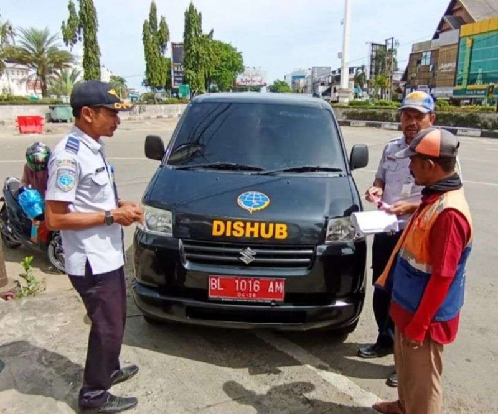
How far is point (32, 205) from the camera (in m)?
4.30
